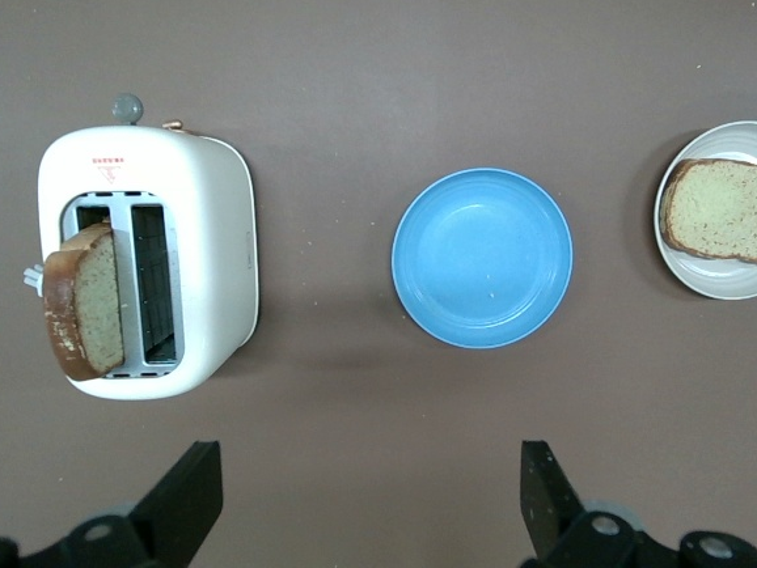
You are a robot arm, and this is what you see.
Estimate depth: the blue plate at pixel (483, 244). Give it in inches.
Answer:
22.3 in
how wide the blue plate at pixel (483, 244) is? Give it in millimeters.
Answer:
198 mm
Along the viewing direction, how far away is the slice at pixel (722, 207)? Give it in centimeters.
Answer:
55.8 cm
